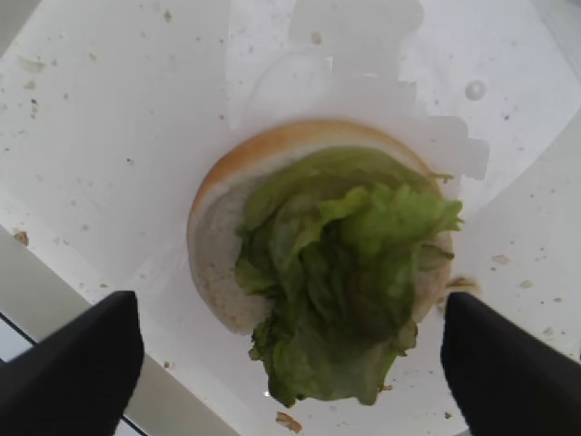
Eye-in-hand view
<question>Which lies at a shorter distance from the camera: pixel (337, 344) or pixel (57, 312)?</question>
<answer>pixel (337, 344)</answer>
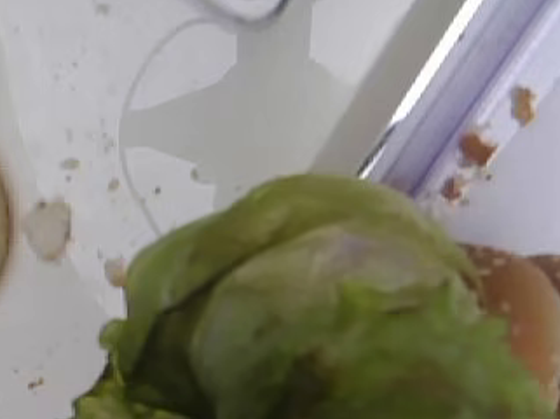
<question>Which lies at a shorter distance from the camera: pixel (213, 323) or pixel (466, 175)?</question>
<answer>pixel (213, 323)</answer>
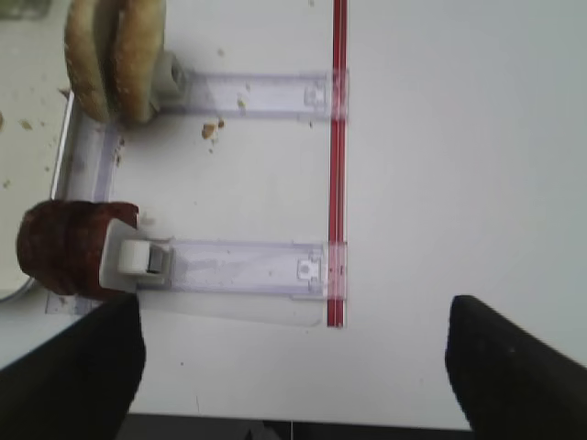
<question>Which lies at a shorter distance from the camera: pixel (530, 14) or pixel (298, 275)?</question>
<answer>pixel (298, 275)</answer>
